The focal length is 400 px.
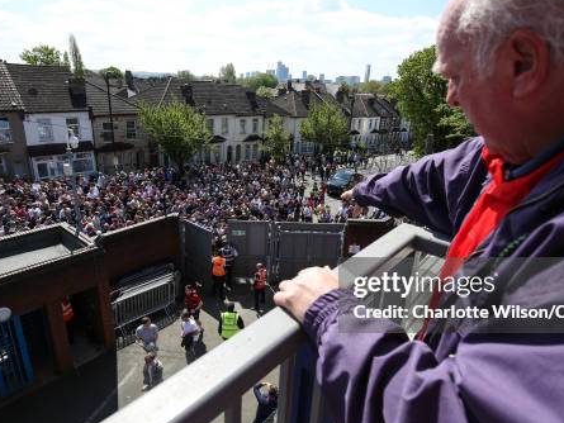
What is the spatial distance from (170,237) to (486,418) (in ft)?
48.9

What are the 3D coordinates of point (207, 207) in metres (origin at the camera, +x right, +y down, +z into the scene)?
(-3.65, -0.22, 19.50)

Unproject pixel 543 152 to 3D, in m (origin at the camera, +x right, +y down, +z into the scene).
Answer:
(0.67, -0.15, 1.06)

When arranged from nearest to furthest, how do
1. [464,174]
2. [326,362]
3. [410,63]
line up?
1. [326,362]
2. [464,174]
3. [410,63]

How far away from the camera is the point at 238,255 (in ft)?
49.2

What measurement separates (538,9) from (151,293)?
13589 mm

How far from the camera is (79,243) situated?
35.5 feet

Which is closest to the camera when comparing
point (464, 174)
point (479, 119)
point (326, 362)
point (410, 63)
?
point (326, 362)

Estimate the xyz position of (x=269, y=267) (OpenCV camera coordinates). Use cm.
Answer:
(-49, 210, 1508)

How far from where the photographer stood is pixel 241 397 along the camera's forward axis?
3.29ft

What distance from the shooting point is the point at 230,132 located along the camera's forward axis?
1481 inches

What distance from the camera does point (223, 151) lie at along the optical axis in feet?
122

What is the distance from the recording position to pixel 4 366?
9843mm

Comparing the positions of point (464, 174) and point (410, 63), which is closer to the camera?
point (464, 174)

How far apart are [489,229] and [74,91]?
31552 mm

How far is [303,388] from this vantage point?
1.31 metres

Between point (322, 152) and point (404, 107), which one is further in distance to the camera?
point (322, 152)

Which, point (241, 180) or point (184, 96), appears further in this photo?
point (184, 96)

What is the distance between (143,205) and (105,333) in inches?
307

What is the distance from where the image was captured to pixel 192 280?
51.2 feet

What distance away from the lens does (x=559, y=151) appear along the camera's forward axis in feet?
3.39

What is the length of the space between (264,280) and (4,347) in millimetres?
7107

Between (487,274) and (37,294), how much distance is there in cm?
1088
